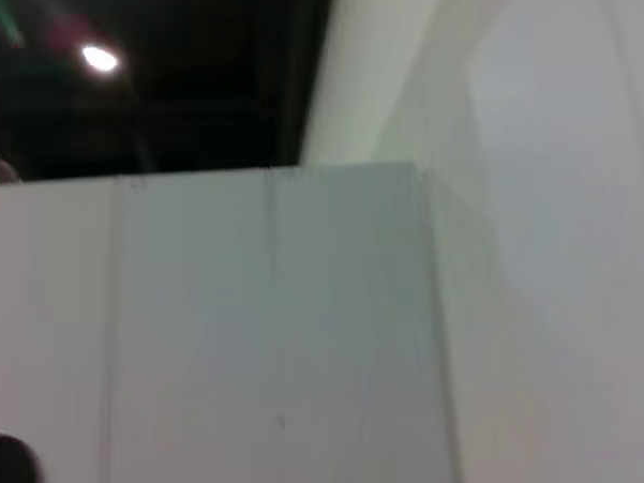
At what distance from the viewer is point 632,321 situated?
66.4 cm

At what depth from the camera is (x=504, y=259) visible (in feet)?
3.12

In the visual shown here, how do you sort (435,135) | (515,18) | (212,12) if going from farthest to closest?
1. (212,12)
2. (435,135)
3. (515,18)

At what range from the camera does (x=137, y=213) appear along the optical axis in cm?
138.8

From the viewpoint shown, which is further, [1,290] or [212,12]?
[212,12]

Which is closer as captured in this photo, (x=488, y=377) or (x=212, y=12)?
(x=488, y=377)

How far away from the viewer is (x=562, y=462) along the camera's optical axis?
811 mm

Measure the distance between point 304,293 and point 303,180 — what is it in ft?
0.81

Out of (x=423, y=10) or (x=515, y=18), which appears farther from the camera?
(x=423, y=10)

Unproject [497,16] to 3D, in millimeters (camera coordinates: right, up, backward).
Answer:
(259, 332, -959)

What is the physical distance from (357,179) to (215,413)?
556 millimetres

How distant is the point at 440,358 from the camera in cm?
126.6

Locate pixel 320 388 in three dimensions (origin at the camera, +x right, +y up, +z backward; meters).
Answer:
(-0.002, -0.287, -1.269)

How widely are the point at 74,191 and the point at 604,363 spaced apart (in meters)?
1.12

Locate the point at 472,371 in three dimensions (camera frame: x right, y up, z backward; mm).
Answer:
(252, -218, -1089)

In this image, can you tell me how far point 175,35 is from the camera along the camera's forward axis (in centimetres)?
427.6

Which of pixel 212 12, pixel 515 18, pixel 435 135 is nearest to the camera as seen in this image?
pixel 515 18

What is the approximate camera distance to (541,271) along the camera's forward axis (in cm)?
84.3

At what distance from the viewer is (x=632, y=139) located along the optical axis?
0.66m

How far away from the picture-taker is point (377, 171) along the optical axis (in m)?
1.38

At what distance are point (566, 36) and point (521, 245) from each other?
27.9 cm

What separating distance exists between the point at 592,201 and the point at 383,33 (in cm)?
100.4

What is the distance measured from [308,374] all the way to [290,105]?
2.02m
